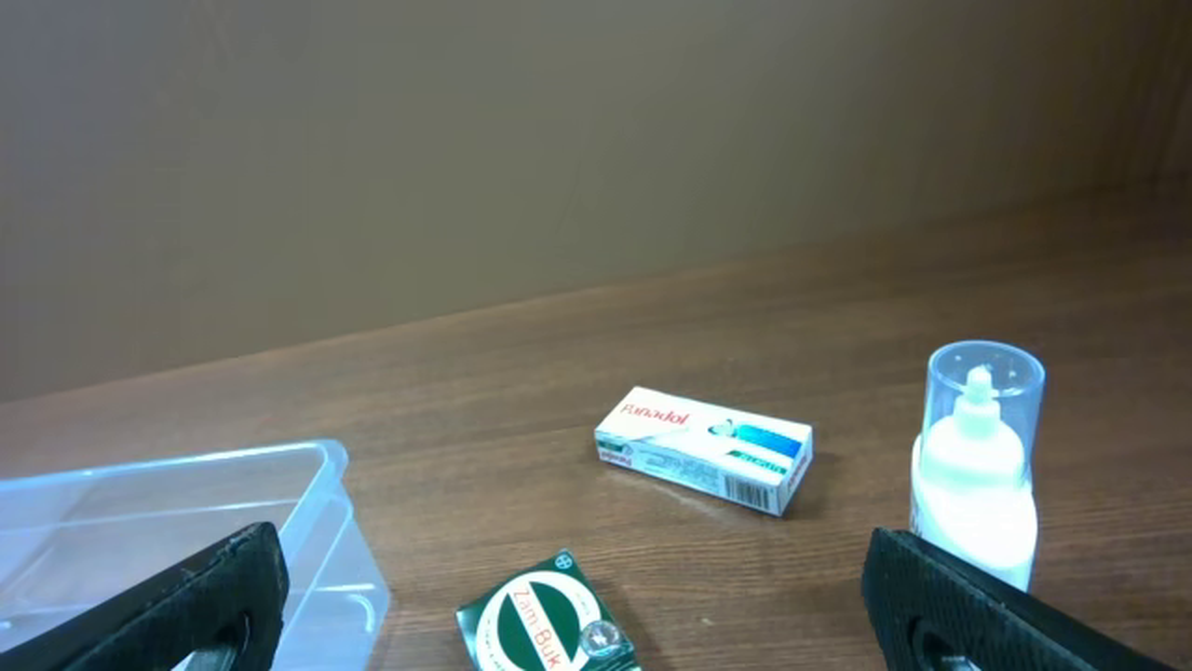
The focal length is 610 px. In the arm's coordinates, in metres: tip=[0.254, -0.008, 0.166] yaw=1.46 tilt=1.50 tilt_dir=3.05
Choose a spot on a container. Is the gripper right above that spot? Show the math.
Container: pixel (101, 524)
Where the gripper would land: below the image
Error right in the image ≈ -0.321 m
Error up in the image ≈ 0.186 m
Image right, in the arm's axes = (cos(yaw), sin(yaw)) = (cos(1.46), sin(1.46)) = (0.111, 0.994)
Image up, in the arm's axes = (-sin(yaw), cos(yaw)) = (-0.994, 0.111)
Move = error right * image right + error up * image up = -0.321 * (0.111, 0.994) + 0.186 * (-0.994, 0.111) = (-0.221, -0.298) m
Target = tip + move = (0.254, -0.008) + (-0.221, -0.298) = (0.033, -0.306) m
Distance to move = sqrt((-0.221)^2 + (-0.298)^2) = 0.371 m
Lined up (within 0.02 m)? 0.371 >= 0.02, so no
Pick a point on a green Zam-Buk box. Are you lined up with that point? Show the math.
Green Zam-Buk box: pixel (541, 625)
Where the gripper would land: below the image
Error right in the image ≈ -0.054 m
Error up in the image ≈ 0.102 m
Image right, in the arm's axes = (cos(yaw), sin(yaw)) = (cos(1.46), sin(1.46)) = (0.111, 0.994)
Image up, in the arm's axes = (-sin(yaw), cos(yaw)) = (-0.994, 0.111)
Move = error right * image right + error up * image up = -0.054 * (0.111, 0.994) + 0.102 * (-0.994, 0.111) = (-0.107, -0.042) m
Target = tip + move = (0.254, -0.008) + (-0.107, -0.042) = (0.147, -0.050) m
Distance to move = sqrt((-0.107)^2 + (-0.042)^2) = 0.115 m
Lined up (within 0.02 m)? 0.115 >= 0.02, so no
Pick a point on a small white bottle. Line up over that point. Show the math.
Small white bottle: pixel (975, 515)
Where the gripper would land: below the image
Error right in the image ≈ 0.102 m
Error up in the image ≈ 0.068 m
Image right, in the arm's axes = (cos(yaw), sin(yaw)) = (cos(1.46), sin(1.46)) = (0.111, 0.994)
Image up, in the arm's axes = (-sin(yaw), cos(yaw)) = (-0.994, 0.111)
Move = error right * image right + error up * image up = 0.102 * (0.111, 0.994) + 0.068 * (-0.994, 0.111) = (-0.056, 0.109) m
Target = tip + move = (0.254, -0.008) + (-0.056, 0.109) = (0.198, 0.101) m
Distance to move = sqrt((-0.056)^2 + 0.109^2) = 0.123 m
Lined up already (within 0.02 m)? 0.123 >= 0.02, so no
